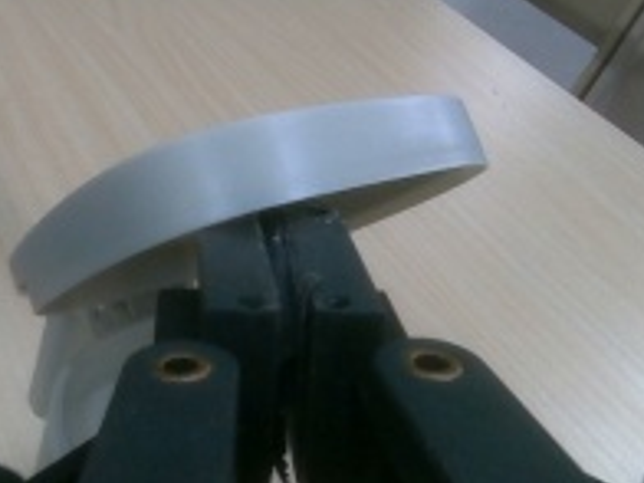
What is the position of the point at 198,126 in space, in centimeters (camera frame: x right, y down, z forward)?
(-7.1, -6.6, 40.3)

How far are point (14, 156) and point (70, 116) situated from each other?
0.049 meters

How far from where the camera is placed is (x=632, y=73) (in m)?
1.706

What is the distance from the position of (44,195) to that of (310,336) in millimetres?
272

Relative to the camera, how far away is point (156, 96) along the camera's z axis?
16.19 inches

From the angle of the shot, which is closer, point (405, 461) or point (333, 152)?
point (405, 461)

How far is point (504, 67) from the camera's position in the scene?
62.3 cm

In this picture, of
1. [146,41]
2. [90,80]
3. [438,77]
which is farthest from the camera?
[438,77]

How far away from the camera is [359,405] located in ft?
0.251

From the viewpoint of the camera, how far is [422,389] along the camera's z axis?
6.9 centimetres

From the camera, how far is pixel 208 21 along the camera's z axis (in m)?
0.508

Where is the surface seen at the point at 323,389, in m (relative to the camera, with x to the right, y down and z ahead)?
(0.000, 0.016, 0.078)

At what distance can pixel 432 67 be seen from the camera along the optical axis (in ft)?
1.885

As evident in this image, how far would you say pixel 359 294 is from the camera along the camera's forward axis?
81 mm

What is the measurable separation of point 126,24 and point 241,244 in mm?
420

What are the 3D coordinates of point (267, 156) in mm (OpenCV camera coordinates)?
(-8, -12, 96)

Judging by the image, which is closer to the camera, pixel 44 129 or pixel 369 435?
pixel 369 435

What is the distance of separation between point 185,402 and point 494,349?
0.300 metres

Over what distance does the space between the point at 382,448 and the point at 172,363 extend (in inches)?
0.87

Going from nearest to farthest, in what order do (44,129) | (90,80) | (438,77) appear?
(44,129) → (90,80) → (438,77)

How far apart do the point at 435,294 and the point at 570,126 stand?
0.887ft

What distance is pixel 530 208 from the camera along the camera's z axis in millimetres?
460

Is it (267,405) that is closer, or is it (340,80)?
(267,405)
